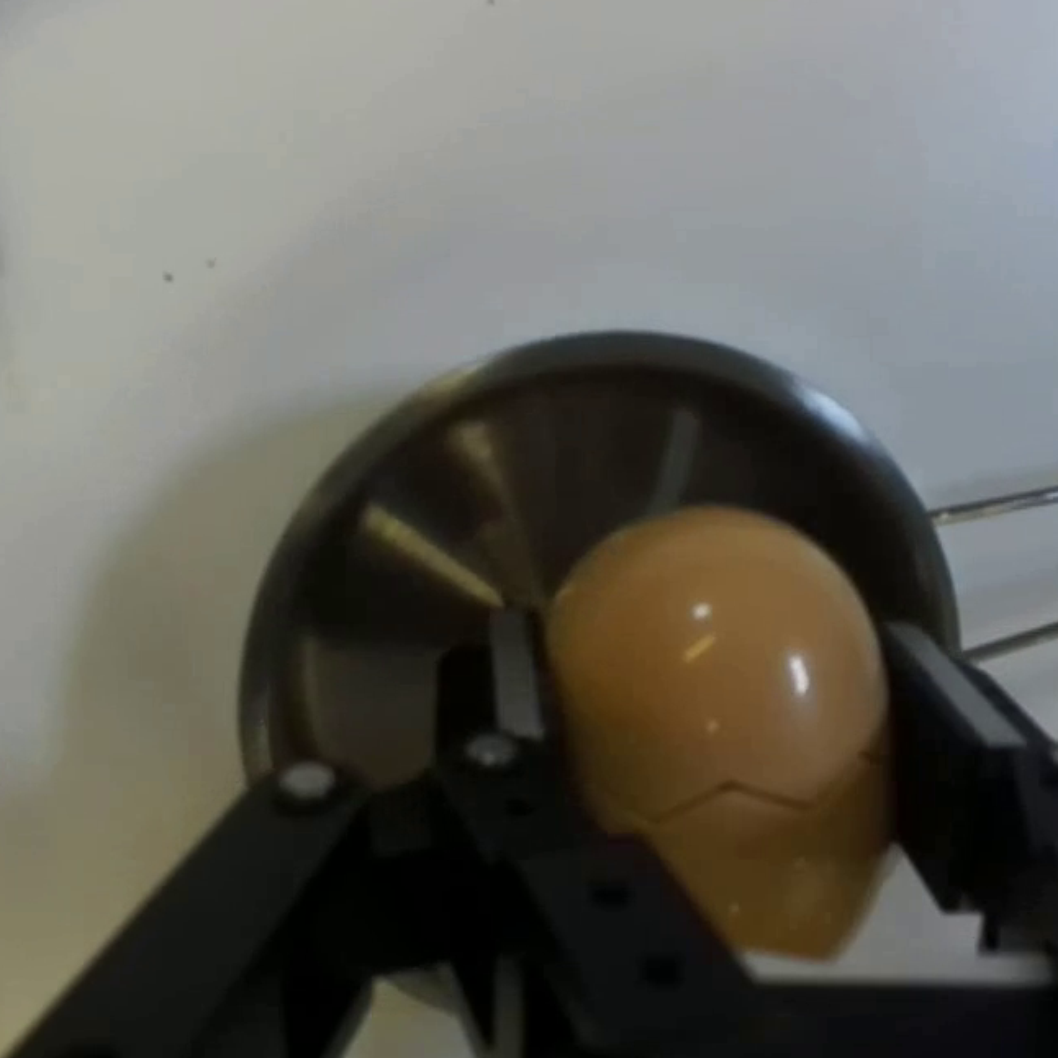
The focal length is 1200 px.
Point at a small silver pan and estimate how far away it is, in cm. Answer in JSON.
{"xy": [559, 436], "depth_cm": 17.6}
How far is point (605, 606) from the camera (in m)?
0.152
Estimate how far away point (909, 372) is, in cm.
18.3
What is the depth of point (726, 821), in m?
0.143
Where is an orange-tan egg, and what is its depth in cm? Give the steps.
Position in the image: (713, 623)
Edges: (684, 510), (776, 949)
Size in the image = sqrt((776 - 684)^2 + (949 - 510)^2) = 449 px
Physical size: about 5.6 cm
Distance from the camera = focal length * physical size / size in the image = 1200 * 5.6 / 449 = 15.0 cm
